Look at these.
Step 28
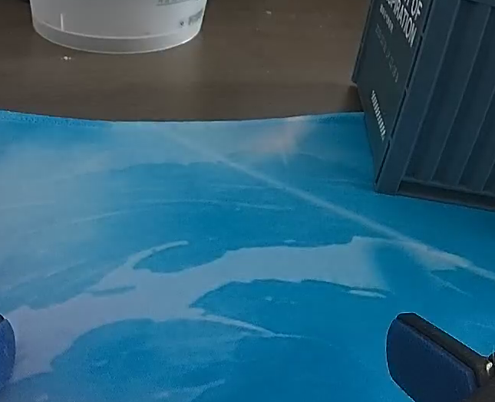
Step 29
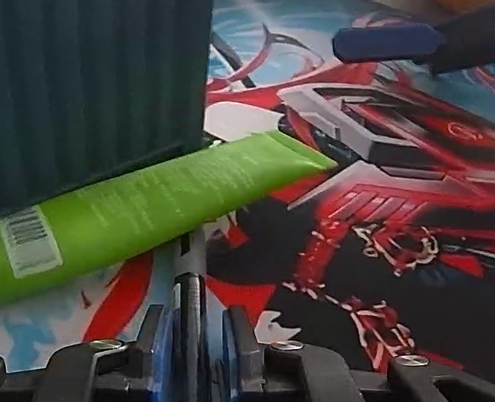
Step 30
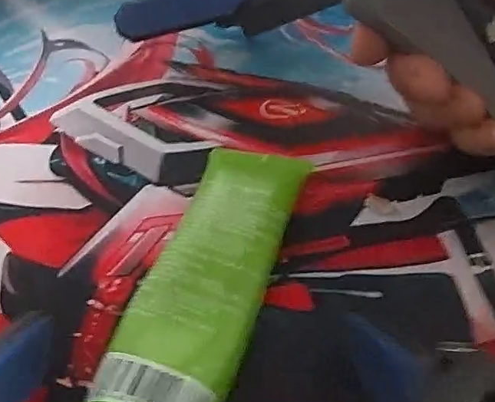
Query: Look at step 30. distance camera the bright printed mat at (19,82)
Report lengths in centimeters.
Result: The photo places the bright printed mat at (19,82) at a depth of 25.9 cm.
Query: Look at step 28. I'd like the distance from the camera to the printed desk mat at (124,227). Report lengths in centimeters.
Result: The printed desk mat at (124,227) is at a depth of 20.4 cm.
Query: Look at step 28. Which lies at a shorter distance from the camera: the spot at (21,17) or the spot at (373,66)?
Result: Of the spot at (21,17) and the spot at (373,66), the one in front from the camera's view is the spot at (373,66).
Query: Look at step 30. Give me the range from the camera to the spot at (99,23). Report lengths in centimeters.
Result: Measured from the camera, the spot at (99,23) is 30.2 cm away.
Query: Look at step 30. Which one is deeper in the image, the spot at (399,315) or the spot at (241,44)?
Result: When the spot at (241,44) and the spot at (399,315) are compared by camera distance, the farther is the spot at (241,44).
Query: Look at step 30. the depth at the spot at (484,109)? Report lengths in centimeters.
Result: Along the camera's viewing axis, the spot at (484,109) is 19.4 cm out.
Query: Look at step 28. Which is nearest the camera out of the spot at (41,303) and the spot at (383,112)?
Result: Weighing the spot at (41,303) against the spot at (383,112) for camera distance, the nearer is the spot at (41,303).
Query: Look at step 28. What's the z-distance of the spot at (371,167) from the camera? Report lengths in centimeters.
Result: From the lens, the spot at (371,167) is about 26.2 cm away.
